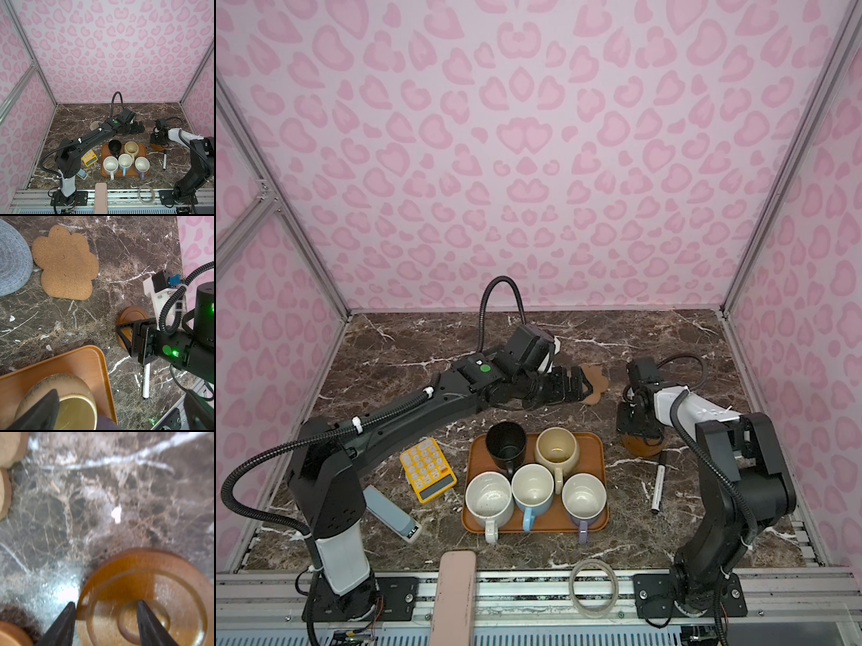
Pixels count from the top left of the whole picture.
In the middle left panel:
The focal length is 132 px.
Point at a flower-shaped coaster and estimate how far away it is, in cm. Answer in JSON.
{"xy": [65, 263], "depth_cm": 24.1}
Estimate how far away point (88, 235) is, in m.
0.27
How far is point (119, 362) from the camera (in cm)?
31.5
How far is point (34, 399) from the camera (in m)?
0.16
